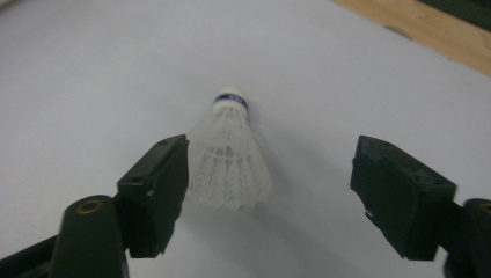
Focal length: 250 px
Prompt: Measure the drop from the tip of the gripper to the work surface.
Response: 0.069 metres

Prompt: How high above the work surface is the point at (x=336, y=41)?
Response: 0.000 metres

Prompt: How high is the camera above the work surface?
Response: 0.173 metres

